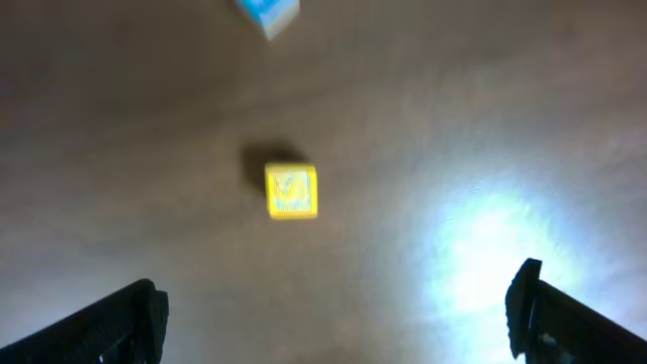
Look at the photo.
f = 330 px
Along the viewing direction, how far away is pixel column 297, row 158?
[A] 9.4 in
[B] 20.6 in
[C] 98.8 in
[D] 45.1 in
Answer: [A] 9.4 in
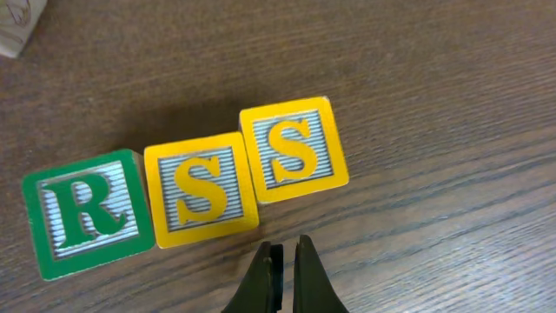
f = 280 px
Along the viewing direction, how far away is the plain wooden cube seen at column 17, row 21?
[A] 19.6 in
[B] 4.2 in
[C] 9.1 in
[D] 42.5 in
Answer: [B] 4.2 in
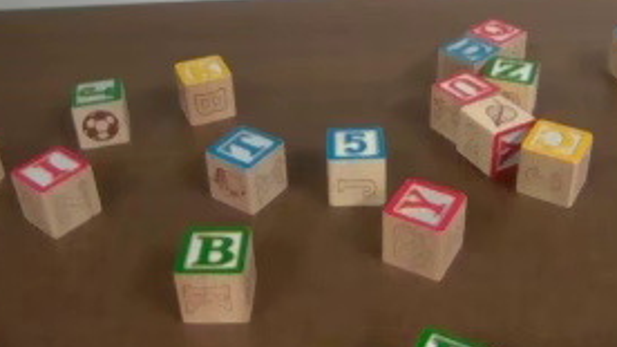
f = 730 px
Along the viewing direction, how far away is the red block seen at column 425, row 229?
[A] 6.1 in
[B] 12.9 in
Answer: [B] 12.9 in
